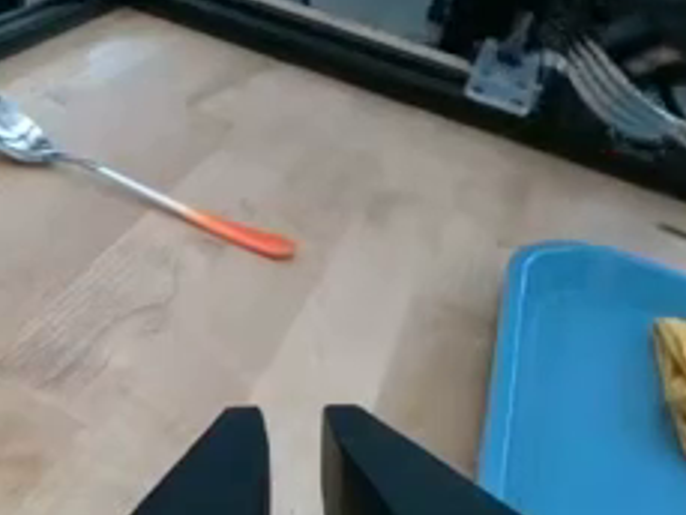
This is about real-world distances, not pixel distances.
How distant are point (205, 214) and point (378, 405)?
0.157 m

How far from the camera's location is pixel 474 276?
1.778 feet

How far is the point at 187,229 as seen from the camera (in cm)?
49.0

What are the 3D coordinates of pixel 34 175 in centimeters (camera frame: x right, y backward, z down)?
(-16.2, -49.1, -4.3)

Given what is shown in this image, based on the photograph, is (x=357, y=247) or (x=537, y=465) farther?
(x=357, y=247)

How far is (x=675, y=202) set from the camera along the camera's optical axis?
73.8 centimetres

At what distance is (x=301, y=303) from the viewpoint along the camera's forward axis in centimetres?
46.2

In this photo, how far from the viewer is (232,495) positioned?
8.1cm

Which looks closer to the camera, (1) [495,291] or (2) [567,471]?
(2) [567,471]

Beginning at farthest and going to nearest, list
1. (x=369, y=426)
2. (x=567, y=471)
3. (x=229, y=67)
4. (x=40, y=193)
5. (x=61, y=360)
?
(x=229, y=67) → (x=40, y=193) → (x=567, y=471) → (x=61, y=360) → (x=369, y=426)

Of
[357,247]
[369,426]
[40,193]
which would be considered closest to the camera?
[369,426]

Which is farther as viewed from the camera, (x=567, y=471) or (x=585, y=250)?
(x=585, y=250)

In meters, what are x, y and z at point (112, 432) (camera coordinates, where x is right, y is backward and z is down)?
(-0.084, -0.344, 0.064)

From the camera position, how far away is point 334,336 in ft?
1.459

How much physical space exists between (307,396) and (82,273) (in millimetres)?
116

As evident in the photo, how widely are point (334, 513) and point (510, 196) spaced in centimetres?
57.5

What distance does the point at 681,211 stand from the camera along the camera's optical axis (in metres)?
0.727

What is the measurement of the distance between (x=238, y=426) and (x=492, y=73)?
0.752 m

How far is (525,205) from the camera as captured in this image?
2.134ft

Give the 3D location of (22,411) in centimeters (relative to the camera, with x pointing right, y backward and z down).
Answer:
(-11.6, -33.8, 5.6)

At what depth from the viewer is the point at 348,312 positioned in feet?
1.533

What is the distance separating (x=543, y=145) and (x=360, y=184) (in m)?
0.217

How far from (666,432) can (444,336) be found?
106 millimetres
